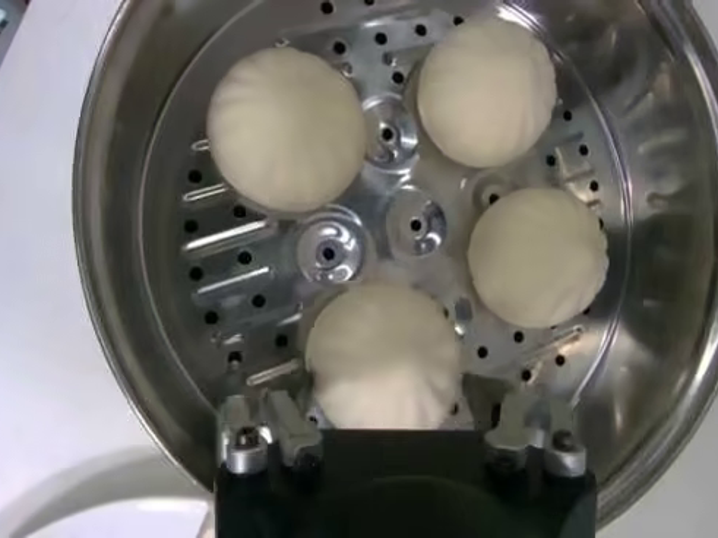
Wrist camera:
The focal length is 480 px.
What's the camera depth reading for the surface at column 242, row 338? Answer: 9.6 inches.
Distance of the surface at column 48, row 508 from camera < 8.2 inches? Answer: No.
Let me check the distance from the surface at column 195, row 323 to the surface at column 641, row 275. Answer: 9.9 inches.
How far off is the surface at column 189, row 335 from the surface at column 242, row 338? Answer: 1.0 inches.
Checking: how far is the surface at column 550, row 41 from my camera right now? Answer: 11.0 inches.
